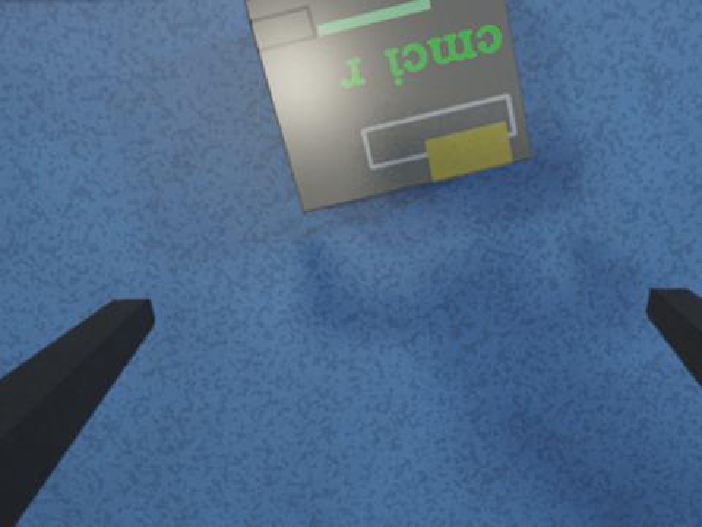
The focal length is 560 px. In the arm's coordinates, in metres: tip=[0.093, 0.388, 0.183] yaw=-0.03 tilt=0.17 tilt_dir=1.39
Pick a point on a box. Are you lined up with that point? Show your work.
Box: pixel (389, 92)
Where the gripper would land: (390, 211)
Gap right in the image: about 0.001 m
Gap up in the image: about 0.047 m
Image right, in the arm's axes = (cos(yaw), sin(yaw)) = (cos(-0.03), sin(-0.03)) = (1.000, -0.030)
Image up, in the arm's axes = (-sin(yaw), cos(yaw)) = (0.030, 1.000)
Move = gap right * image right + gap up * image up = 0.001 * (1.000, -0.030) + 0.047 * (0.030, 1.000) = (0.002, 0.047) m
Goal = tip + move = (0.093, 0.388) + (0.002, 0.047) = (0.095, 0.435) m
Length of the move = sqrt(0.002^2 + 0.047^2) = 0.047 m
Lined up (within 0.02 m)? 0.047 >= 0.02, so no
